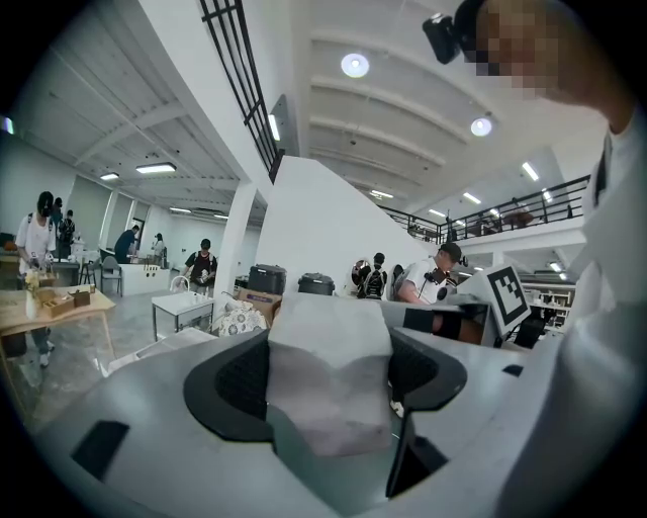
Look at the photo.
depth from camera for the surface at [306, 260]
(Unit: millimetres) 3038 mm
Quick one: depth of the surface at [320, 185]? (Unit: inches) 125.3 in
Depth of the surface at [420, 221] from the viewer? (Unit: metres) 5.267 m
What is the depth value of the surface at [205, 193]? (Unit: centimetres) 340.3 cm
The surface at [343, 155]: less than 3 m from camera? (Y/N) N
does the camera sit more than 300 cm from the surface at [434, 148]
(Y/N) Y
